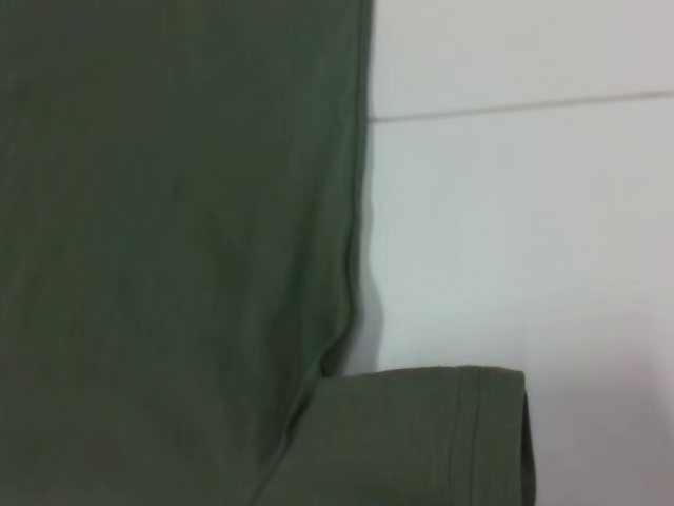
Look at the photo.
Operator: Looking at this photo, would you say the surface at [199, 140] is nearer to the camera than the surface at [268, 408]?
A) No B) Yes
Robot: A
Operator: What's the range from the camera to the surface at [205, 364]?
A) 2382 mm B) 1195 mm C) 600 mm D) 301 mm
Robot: D
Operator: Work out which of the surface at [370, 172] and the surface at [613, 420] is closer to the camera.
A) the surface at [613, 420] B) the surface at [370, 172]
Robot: A
